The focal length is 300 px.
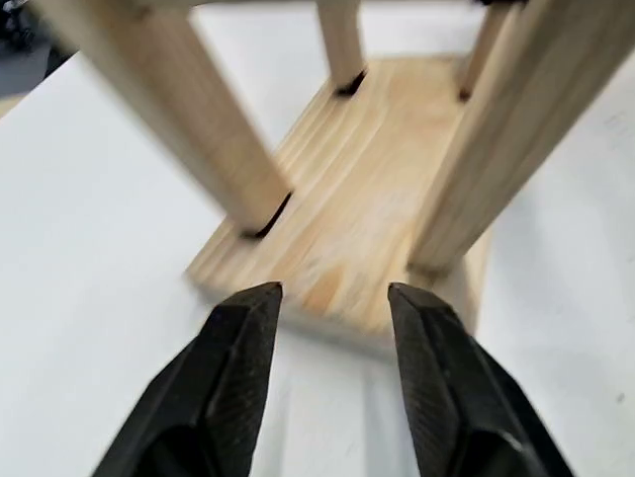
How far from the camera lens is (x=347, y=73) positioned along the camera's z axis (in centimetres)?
23.6

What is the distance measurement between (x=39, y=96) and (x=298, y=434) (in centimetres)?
47.4

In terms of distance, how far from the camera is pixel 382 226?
158mm

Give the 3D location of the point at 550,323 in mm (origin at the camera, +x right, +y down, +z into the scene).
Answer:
(100, 36, 126)

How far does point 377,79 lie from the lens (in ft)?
0.829

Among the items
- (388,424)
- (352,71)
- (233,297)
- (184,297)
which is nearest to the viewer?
(233,297)

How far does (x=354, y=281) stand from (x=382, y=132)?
0.119m

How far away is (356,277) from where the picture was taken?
0.461 ft

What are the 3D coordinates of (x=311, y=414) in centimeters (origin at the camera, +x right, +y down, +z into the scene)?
(-0.2, 7.2, 12.0)

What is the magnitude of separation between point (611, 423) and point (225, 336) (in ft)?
0.455

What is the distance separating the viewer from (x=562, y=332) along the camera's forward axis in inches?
4.85

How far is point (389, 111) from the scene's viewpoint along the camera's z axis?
0.225m

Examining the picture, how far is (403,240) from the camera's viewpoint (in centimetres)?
15.0

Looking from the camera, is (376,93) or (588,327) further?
(376,93)

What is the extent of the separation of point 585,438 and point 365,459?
7.9 centimetres

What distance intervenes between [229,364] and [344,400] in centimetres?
8.2

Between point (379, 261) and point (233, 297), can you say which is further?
point (379, 261)

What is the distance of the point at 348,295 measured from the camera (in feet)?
0.446

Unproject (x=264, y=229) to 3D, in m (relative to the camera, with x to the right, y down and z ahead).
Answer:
(-0.030, -0.005, 0.172)

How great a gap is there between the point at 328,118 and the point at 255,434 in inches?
8.26

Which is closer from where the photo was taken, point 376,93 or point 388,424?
point 388,424

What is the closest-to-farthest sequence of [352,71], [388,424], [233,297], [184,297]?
[233,297] → [388,424] → [184,297] → [352,71]

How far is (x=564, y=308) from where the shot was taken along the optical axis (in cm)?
12.9
